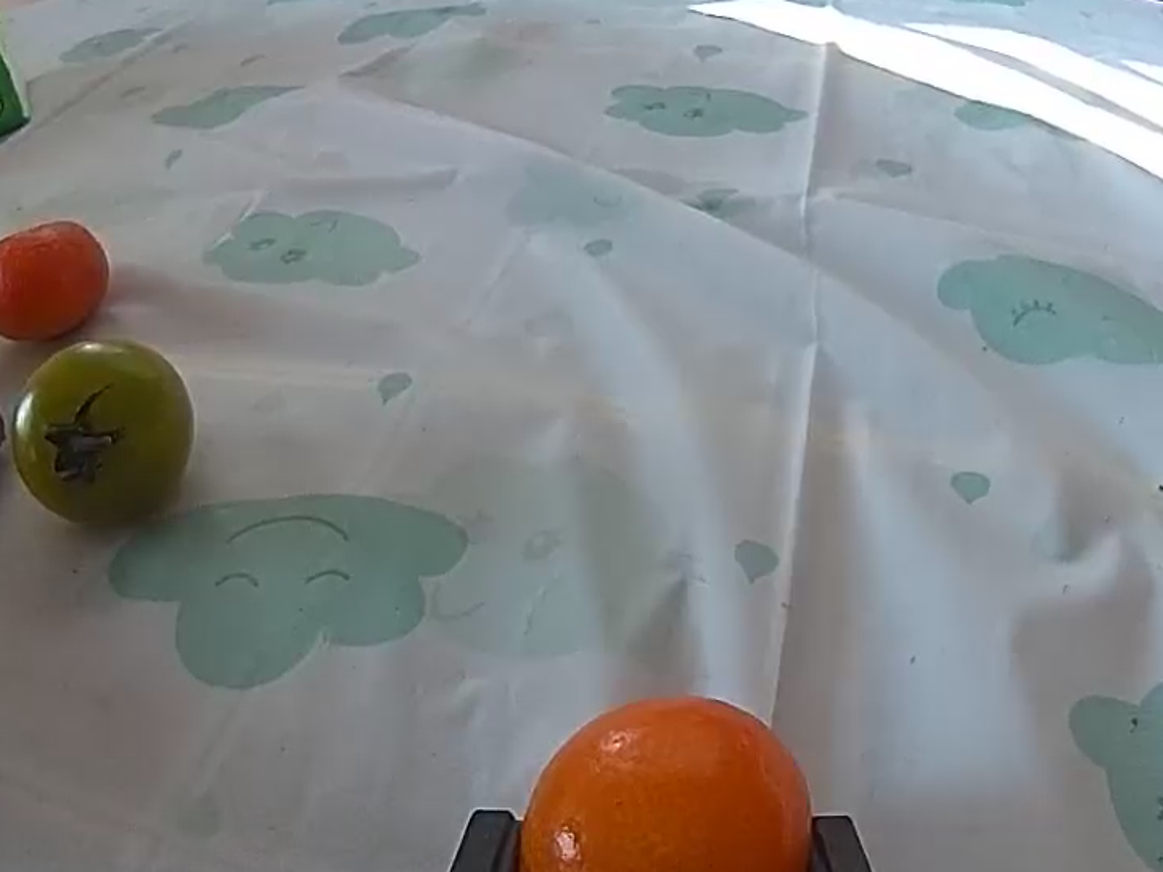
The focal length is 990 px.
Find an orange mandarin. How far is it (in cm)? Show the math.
Location: (663, 859)
Edge pixels: (518, 863), (808, 863)
Size in pixels = 808 - 518 = 290 px
True size ~ 3.2 cm
Depth = focal length * true size / size in pixels = 990 * 3.2 / 290 = 10.9 cm
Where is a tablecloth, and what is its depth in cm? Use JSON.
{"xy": [972, 398], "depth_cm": 19.5}
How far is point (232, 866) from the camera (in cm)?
13.2
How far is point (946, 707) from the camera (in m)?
0.147
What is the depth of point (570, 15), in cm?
37.4
